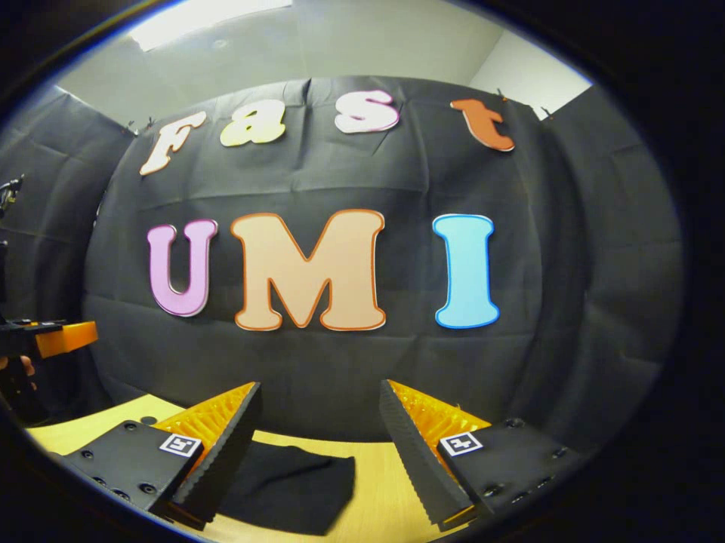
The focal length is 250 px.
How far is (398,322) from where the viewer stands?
1.686 ft

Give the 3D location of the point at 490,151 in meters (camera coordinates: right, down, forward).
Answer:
(0.405, -0.417, 0.602)

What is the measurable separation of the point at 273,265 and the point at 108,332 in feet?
2.421

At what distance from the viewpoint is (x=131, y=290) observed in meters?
0.534

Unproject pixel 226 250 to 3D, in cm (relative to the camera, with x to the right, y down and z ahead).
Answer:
(-32.8, -6.8, 54.2)

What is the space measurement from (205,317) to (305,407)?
0.354 meters

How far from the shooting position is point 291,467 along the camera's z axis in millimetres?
322

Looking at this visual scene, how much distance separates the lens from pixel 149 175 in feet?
2.010

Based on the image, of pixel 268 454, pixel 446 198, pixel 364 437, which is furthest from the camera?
pixel 446 198

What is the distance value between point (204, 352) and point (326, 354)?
1.064 ft

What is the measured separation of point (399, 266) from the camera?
0.534m

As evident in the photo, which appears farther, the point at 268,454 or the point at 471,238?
the point at 471,238

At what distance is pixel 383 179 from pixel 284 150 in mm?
285

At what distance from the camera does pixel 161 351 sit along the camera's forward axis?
0.504m

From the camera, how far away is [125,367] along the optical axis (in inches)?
18.95

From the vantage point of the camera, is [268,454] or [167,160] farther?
[167,160]

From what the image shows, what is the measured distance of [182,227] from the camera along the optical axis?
1.832 ft
